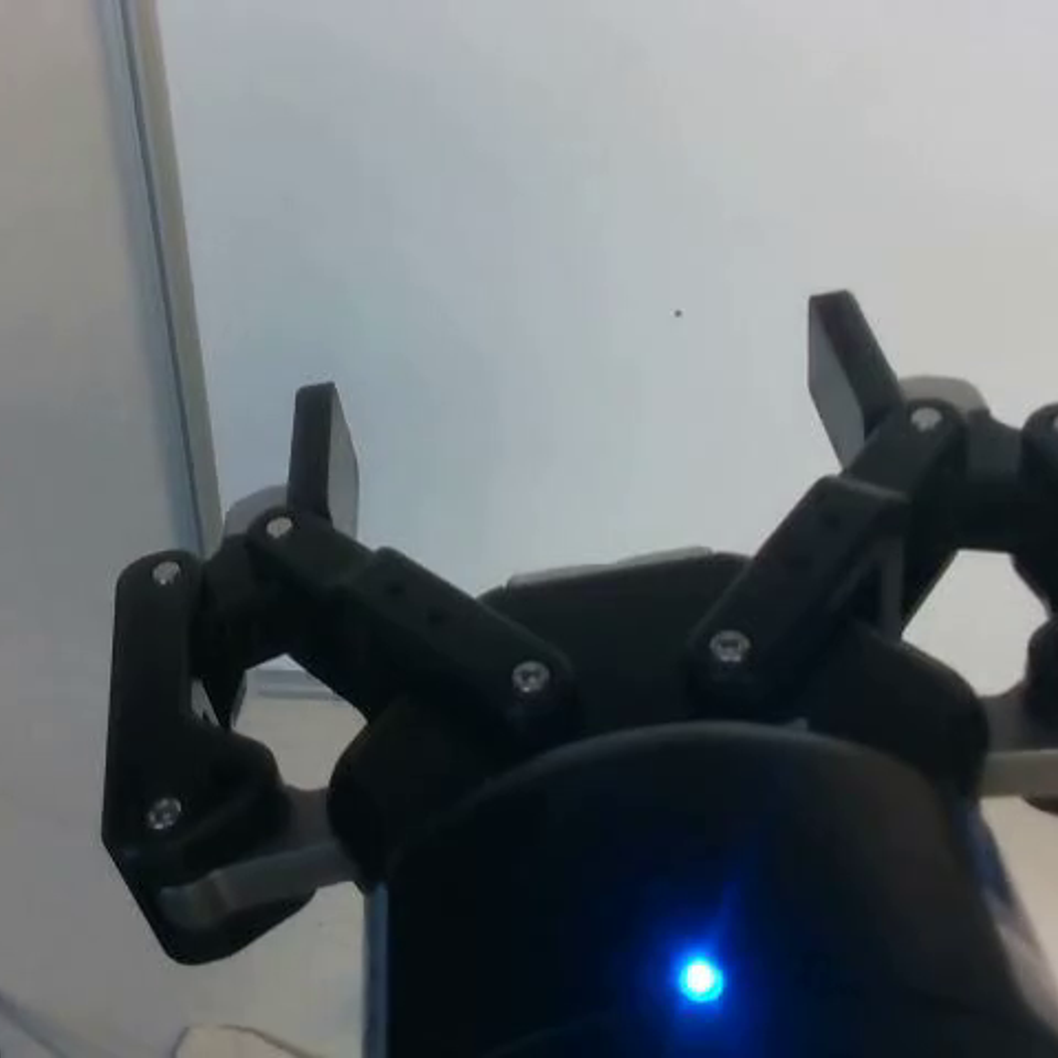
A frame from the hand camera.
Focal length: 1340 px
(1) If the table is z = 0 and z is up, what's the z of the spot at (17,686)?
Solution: 0.0cm
